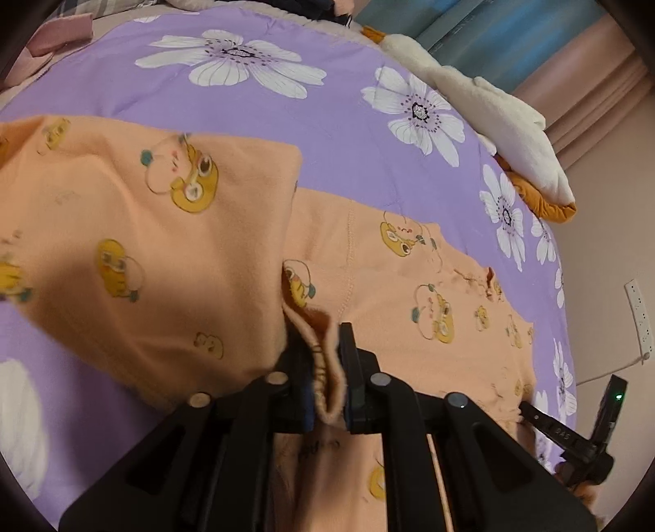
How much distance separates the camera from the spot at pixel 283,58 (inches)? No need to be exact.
11 in
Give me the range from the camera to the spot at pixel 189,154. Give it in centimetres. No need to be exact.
10 cm
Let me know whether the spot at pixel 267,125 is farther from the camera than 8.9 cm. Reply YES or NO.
YES
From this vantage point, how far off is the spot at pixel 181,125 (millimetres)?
126 mm
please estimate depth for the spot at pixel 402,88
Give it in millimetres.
369 mm
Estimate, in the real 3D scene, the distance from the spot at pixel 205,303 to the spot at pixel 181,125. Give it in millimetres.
123 mm
